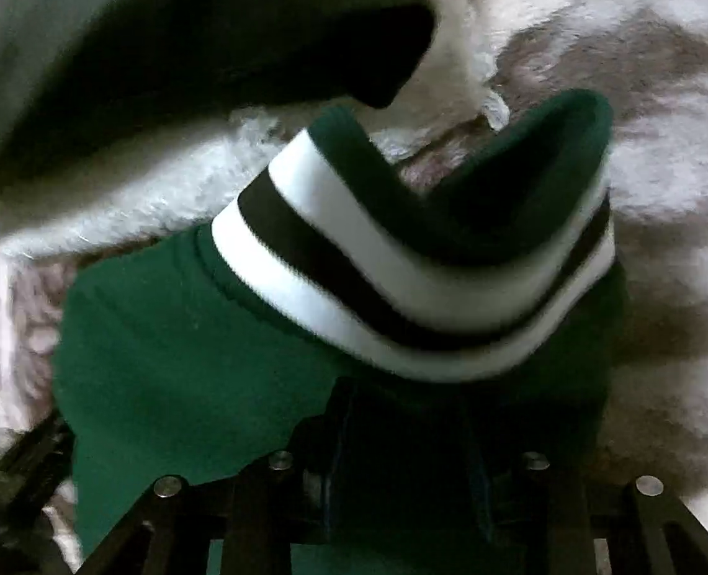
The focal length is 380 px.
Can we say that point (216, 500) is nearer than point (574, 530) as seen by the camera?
No

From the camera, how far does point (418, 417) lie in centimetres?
10.9

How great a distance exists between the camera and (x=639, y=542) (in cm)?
4.8

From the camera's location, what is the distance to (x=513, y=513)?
0.066 meters

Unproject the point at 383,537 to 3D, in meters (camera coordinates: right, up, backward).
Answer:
(0.006, -0.070, -0.093)

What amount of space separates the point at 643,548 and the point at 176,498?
96 millimetres

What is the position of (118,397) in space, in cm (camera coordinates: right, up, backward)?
(-10.1, -4.6, -13.8)

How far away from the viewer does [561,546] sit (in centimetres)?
4.9

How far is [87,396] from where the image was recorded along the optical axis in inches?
5.59

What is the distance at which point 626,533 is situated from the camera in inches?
2.16

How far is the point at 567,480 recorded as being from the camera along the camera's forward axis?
0.065 metres

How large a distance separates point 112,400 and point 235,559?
0.119m

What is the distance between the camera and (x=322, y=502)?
0.075 metres

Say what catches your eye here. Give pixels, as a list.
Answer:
- green jacket [175,365]

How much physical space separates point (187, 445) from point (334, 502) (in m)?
0.074

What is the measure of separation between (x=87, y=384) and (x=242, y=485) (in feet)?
0.401
